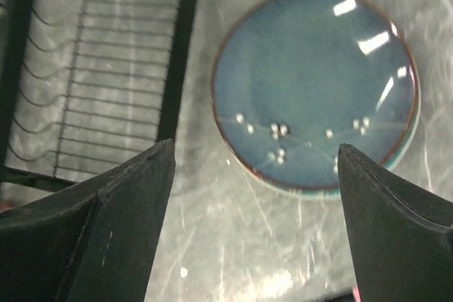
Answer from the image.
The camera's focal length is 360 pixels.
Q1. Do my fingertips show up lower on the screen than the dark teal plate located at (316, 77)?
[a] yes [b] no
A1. [a]

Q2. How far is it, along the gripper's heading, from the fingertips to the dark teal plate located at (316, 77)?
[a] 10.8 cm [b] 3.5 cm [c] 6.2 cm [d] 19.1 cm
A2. [d]

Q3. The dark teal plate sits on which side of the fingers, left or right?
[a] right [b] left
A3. [a]

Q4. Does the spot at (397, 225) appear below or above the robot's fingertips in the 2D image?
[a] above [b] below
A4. [b]

